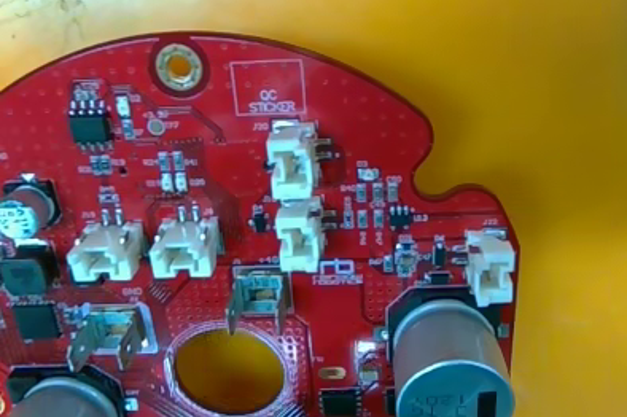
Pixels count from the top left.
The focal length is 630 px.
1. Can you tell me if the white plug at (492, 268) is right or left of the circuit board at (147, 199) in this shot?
right
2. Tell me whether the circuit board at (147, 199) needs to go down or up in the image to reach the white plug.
down
